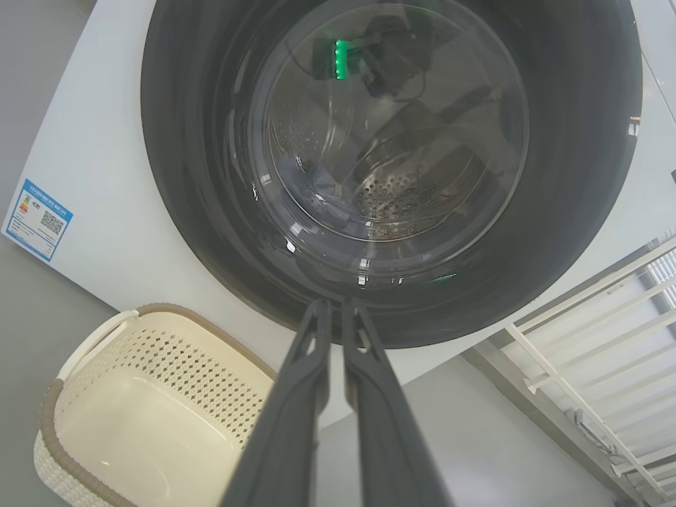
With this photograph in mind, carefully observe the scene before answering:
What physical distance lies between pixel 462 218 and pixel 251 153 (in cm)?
25.2

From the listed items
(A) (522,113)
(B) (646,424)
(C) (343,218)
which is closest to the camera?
(A) (522,113)

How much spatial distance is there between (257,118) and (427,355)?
0.391 meters

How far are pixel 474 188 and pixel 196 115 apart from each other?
300 millimetres

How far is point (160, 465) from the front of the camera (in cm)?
44.6

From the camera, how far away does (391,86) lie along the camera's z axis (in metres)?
0.346

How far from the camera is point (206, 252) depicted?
16.17 inches

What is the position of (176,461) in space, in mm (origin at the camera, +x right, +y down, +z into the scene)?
(-226, 292, 463)

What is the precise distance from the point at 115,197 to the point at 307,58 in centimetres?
28.2

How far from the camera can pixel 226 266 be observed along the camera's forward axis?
1.369ft

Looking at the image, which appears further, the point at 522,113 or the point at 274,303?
the point at 274,303

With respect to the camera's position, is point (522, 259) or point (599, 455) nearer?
point (522, 259)

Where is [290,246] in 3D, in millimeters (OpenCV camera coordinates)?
(-56, -8, 421)

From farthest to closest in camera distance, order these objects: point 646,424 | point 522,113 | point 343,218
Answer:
1. point 646,424
2. point 343,218
3. point 522,113

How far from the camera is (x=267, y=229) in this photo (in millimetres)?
411

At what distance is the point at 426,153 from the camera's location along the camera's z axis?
37.4 cm

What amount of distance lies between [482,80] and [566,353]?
72.89 inches

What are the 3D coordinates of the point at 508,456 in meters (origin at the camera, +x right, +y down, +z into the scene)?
(0.654, 0.781, 1.234)

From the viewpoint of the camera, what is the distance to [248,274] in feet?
1.383

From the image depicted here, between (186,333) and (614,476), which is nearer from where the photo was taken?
(186,333)

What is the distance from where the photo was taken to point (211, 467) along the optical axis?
1.600 ft

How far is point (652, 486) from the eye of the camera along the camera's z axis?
1.907 metres

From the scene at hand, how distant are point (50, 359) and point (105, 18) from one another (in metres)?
0.406
